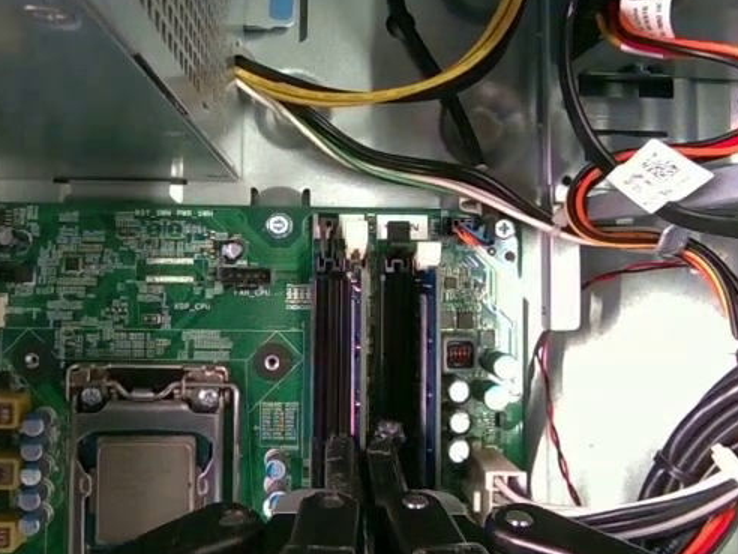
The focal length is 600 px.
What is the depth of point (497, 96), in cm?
20.6
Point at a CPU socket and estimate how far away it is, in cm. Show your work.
Pixel: (147, 461)
Endpoints: (70, 465), (238, 463)
Size in the image = sqrt((238 - 70)^2 + (465 - 463)^2) = 168 px
True size ≈ 5.1 cm
Depth = focal length * true size / size in the image = 600 * 5.1 / 168 = 18.2 cm
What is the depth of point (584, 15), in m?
0.168
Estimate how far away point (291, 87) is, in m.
0.172
